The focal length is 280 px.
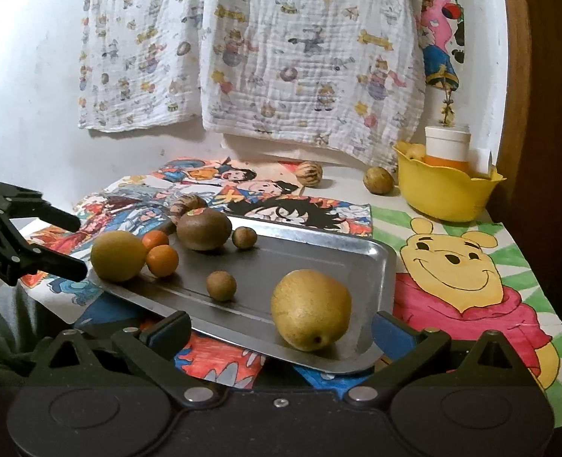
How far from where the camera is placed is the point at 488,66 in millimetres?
394

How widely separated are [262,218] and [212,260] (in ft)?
0.325

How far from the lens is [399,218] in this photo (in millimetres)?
430

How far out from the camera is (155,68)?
59.0 centimetres

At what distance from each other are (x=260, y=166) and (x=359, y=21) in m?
0.392

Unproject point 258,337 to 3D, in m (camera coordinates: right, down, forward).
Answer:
(-0.017, 0.082, 0.202)

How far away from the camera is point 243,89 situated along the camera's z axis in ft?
1.764

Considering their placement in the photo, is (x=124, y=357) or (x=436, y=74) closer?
(x=124, y=357)

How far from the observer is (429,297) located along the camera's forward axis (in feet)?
0.846

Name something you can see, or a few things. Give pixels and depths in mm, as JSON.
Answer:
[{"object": "printed cloth", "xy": [278, 62], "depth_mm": 511}, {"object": "small brown fruit", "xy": [221, 286], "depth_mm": 235}, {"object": "metal tray", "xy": [316, 246], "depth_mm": 338}, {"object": "yellow bowl", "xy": [447, 196], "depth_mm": 375}, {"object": "stickered kiwi", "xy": [203, 229], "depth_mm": 302}, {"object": "pear", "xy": [311, 310], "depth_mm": 161}]

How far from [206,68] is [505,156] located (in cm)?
61.7

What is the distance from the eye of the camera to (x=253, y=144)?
61.4 centimetres

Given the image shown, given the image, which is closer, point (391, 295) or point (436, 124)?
point (391, 295)

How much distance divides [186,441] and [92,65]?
0.975m

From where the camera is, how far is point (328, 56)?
0.482m

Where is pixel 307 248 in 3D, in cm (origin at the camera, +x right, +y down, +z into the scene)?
(3.1, 2.4, 33.3)

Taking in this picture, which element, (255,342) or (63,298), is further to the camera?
(63,298)

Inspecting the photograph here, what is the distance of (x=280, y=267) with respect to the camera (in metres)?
0.298
